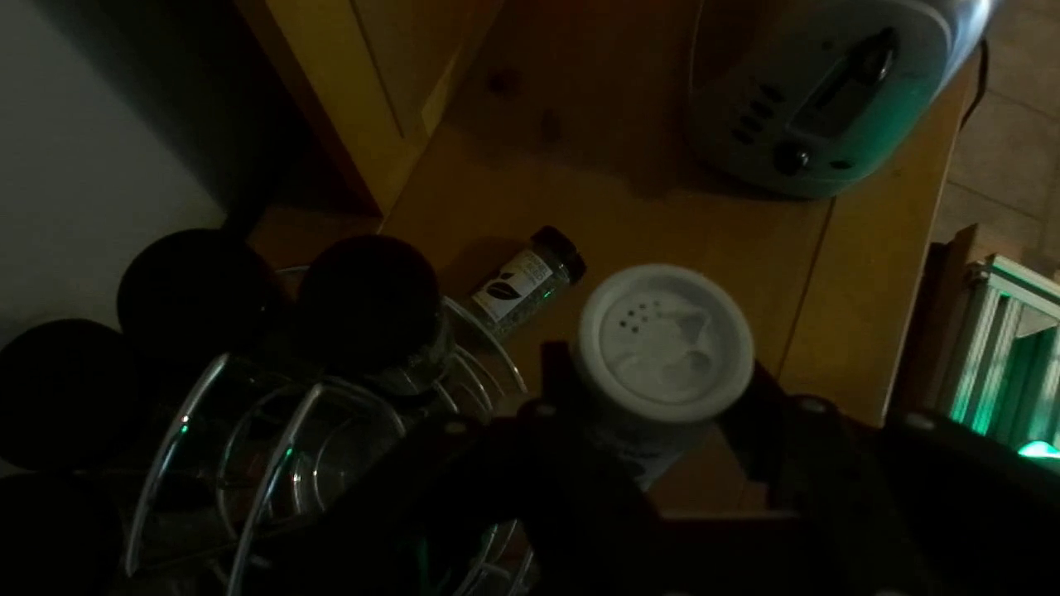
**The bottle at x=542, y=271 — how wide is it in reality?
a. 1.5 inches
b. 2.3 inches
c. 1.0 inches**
a.

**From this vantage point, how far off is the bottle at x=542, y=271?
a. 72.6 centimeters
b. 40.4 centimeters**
b.

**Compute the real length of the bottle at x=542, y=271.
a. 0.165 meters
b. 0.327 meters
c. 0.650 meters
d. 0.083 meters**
d.

